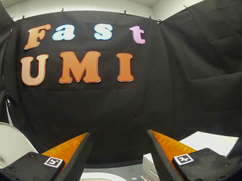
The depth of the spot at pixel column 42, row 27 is 84.7 centimetres.
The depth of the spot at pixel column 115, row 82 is 107.2 centimetres.
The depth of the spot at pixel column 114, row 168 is 107.6 centimetres.
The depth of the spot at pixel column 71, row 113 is 96.0 centimetres.
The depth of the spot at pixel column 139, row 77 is 115.8 centimetres.
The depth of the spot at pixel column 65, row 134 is 95.6 centimetres.
